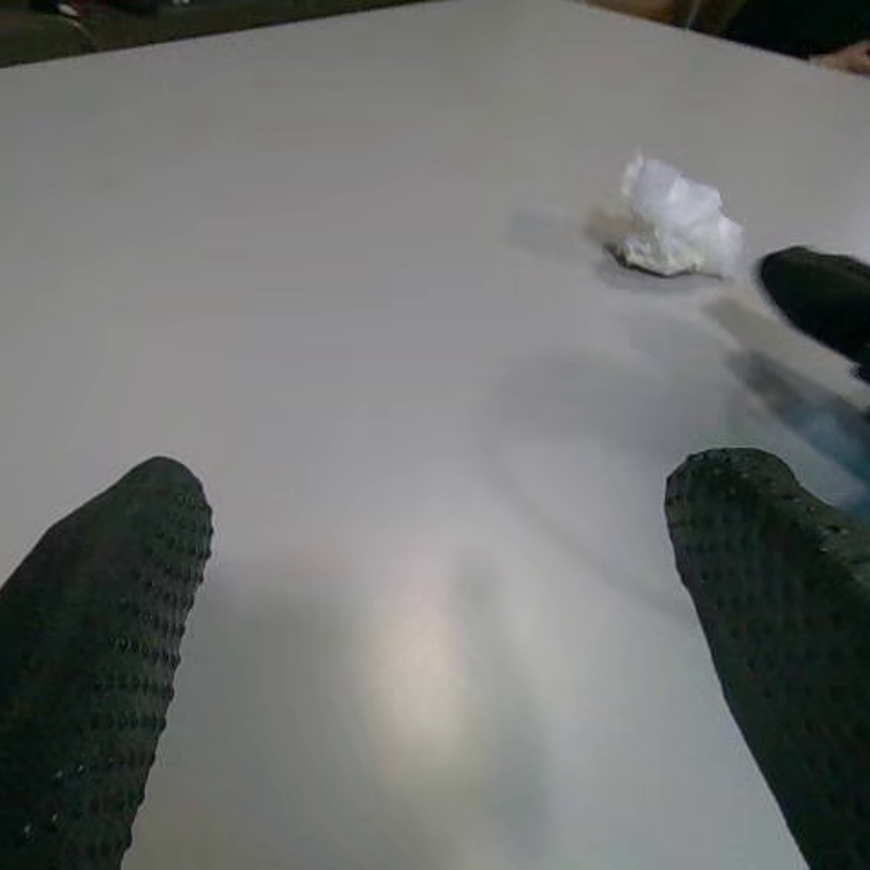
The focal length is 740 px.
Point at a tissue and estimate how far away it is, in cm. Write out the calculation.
Position in the image: (673, 220)
Opposite edges: (660, 275), (691, 182)
Size in the image = √((691 − 660)² + (275 − 182)²) = 98 px
Physical size ≈ 4.5 cm
Depth = focal length × physical size ÷ size in the image = 740 × 4.5 ÷ 98 = 34.0 cm
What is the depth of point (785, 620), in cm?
7.4
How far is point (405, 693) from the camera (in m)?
0.181
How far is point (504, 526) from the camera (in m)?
0.226
